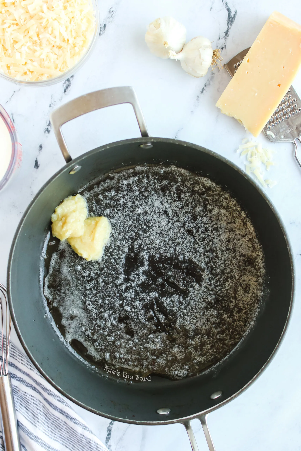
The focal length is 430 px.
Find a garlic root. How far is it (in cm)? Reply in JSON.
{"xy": [197, 56], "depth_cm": 47.8}
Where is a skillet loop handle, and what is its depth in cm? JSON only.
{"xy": [92, 106], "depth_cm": 44.3}
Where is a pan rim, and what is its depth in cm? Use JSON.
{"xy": [147, 141], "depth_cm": 45.7}
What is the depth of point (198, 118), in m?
0.510
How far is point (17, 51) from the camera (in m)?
0.469
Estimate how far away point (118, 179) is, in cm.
53.0
